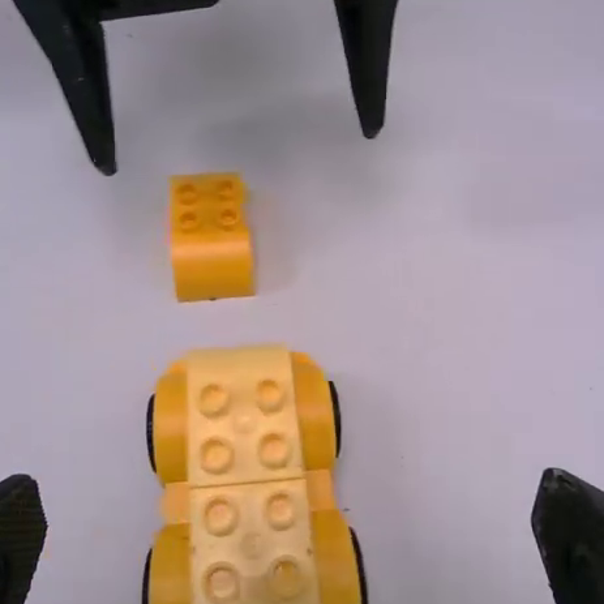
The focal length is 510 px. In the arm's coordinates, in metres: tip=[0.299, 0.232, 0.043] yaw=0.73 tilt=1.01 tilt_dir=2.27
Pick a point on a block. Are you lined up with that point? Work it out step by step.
Block: pixel (213, 244)
Spot straight below the gripper: (280, 538)
Error right in the image ≈ -0.026 m
Error up in the image ≈ 0.109 m
Image right, in the arm's axes = (cos(yaw), sin(yaw)) = (cos(0.73), sin(0.73)) = (0.745, 0.667)
Image up, in the arm's axes = (-sin(yaw), cos(yaw)) = (-0.667, 0.745)
Move = error right × image right + error up × image up = -0.026 × (0.745, 0.667) + 0.109 × (-0.667, 0.745) = (-0.092, 0.064) m
New position = tip + move = (0.299, 0.232) + (-0.092, 0.064) = (0.207, 0.296) m
Length of the move = √((-0.092)² + 0.064²) = 0.112 m
Lined up (within 0.02 m)? 0.112 ≥ 0.02, so no
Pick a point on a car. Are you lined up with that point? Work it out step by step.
Car: pixel (249, 491)
Spot straight below the gripper: (280, 538)
Error right in the image ≈ -0.008 m
Error up in the image ≈ 0.012 m
Image right, in the arm's axes = (cos(yaw), sin(yaw)) = (cos(0.73), sin(0.73)) = (0.745, 0.667)
Image up, in the arm's axes = (-sin(yaw), cos(yaw)) = (-0.667, 0.745)
Move = error right × image right + error up × image up = -0.008 × (0.745, 0.667) + 0.012 × (-0.667, 0.745) = (-0.014, 0.004) m
New position = tip + move = (0.299, 0.232) + (-0.014, 0.004) = (0.285, 0.236) m
Length of the move = √((-0.014)² + 0.004²) = 0.015 m
Lined up (within 0.02 m)? 0.015 < 0.02, so yes
